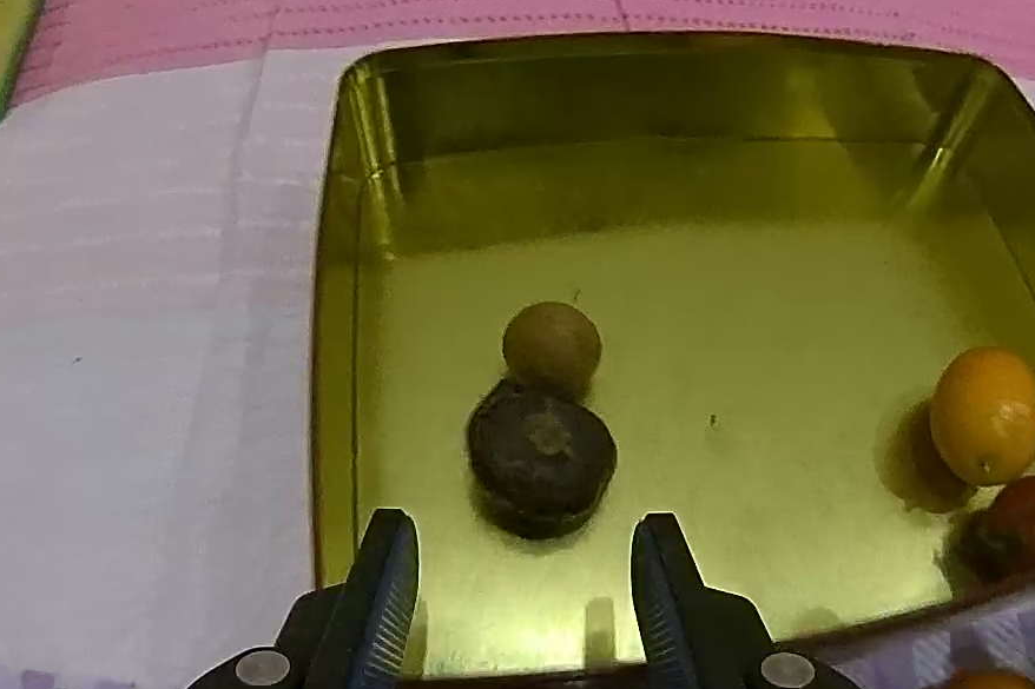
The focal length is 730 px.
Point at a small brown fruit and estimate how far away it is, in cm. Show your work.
Location: (549, 344)
Edges: (506, 328), (599, 363)
Size in the image = √((599 - 506)² + (363 - 328)²) = 99 px
Physical size ≈ 2.6 cm
Distance = focal length · physical size / size in the image = 730 · 2.6 / 99 = 19.2 cm
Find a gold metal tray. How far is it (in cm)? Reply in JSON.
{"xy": [388, 112], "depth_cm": 22.0}
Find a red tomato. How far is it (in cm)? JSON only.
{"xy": [1030, 524], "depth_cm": 15.3}
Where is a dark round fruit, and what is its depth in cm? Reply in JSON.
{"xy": [541, 465], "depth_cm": 16.4}
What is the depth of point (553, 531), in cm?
18.0
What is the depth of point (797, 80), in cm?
22.7
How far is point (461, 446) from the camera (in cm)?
19.2
